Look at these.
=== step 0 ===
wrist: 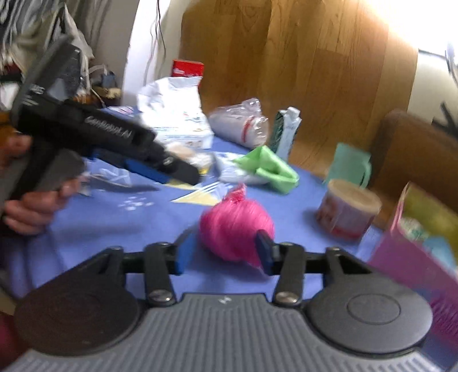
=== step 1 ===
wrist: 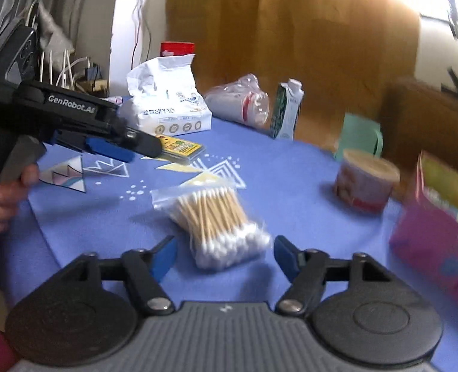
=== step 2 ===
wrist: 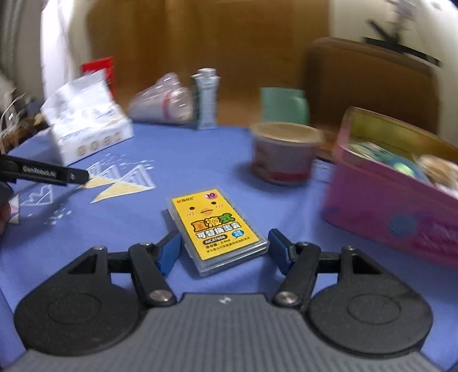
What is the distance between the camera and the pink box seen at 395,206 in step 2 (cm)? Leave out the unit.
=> 12.3
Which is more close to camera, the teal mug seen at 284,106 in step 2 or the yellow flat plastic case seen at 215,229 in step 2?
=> yellow flat plastic case
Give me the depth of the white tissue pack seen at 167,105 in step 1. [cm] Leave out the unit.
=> 33.1
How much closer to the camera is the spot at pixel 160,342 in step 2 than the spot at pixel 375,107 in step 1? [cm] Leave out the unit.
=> 35.7
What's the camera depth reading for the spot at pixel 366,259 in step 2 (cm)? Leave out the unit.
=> 7.1
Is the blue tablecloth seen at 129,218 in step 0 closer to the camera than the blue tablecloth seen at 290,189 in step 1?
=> Yes.
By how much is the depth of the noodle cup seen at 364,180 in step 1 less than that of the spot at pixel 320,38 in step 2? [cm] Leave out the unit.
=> 12.5
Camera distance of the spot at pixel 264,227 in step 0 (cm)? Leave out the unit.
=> 13.9
